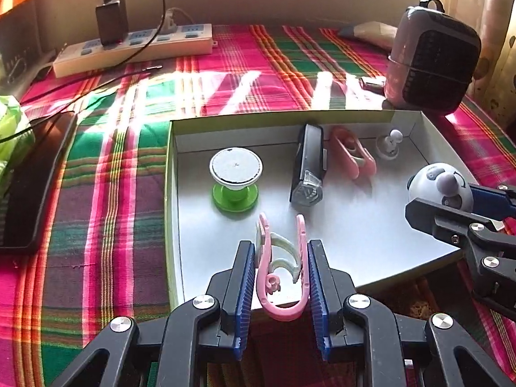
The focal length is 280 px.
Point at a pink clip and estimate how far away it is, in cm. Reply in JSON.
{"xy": [355, 160], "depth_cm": 21.9}
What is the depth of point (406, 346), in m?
0.062
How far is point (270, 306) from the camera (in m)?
0.098
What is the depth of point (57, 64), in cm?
28.1
